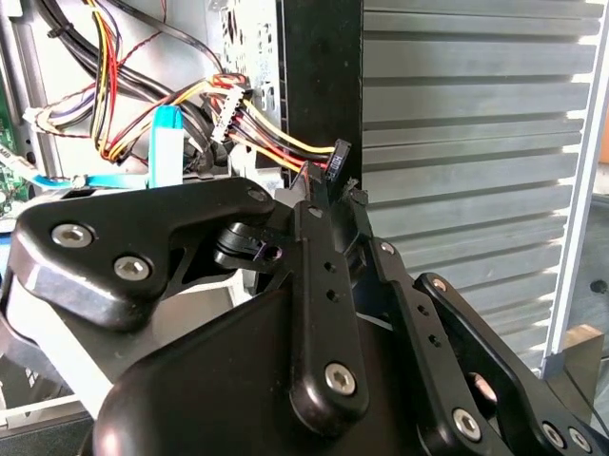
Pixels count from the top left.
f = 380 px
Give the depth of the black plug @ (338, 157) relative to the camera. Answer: Roughly 154 millimeters.
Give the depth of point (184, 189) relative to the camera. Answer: Roughly 98 millimeters.
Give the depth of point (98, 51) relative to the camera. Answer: Roughly 228 millimeters.
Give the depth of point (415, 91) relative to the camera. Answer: Roughly 367 millimeters.
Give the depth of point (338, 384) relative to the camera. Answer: Roughly 65 millimeters.
